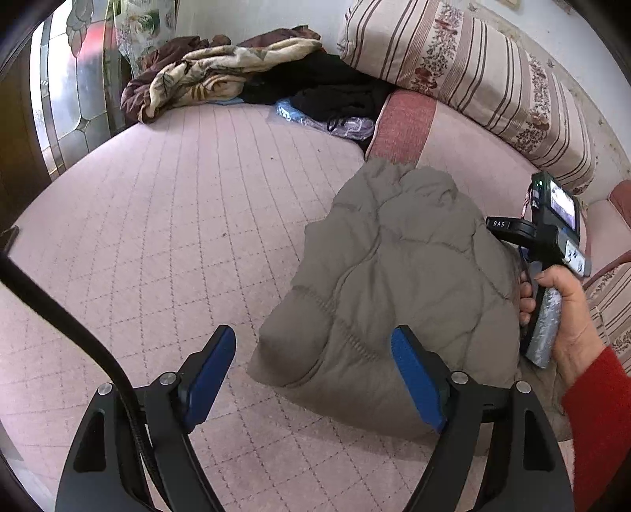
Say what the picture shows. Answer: A gripper with blue-padded jaws is held over a puffy grey-brown quilted item on a pink quilted surface, while a person's hand holds a black device with a screen at the right.
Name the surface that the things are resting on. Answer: A pale pink quilted cover
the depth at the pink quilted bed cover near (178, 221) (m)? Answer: 0.258 meters
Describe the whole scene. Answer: A puffy grey-brown quilted item, perhaps a jacket or cushion, lies on a pale pink quilted surface between two black gripper jaws with blue pads. On the right, a hand in a red sleeve holds a black handheld device with a small screen. Dark and beige clothes are piled at the back, near a striped cushion with a floral pattern and a leaded glass panel.
